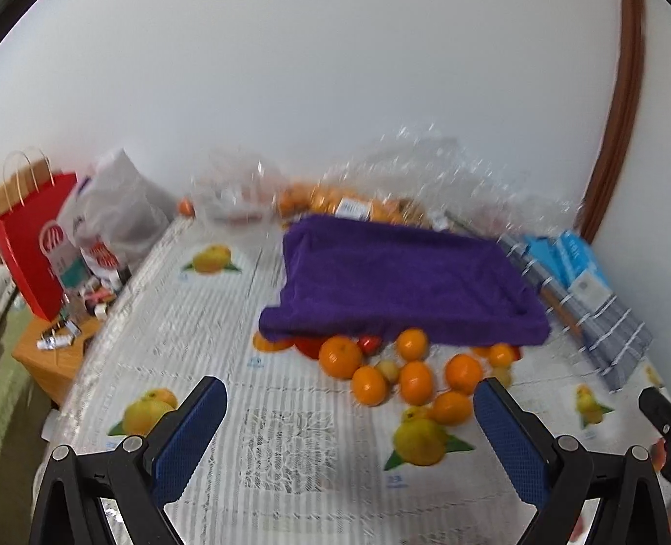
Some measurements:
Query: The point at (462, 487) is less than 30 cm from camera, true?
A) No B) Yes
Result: B
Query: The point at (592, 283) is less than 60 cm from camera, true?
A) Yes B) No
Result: A
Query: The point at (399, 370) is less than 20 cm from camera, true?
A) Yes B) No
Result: B
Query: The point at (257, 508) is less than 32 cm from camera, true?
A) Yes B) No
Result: A
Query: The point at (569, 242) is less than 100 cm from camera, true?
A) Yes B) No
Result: A
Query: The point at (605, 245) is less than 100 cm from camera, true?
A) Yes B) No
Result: A
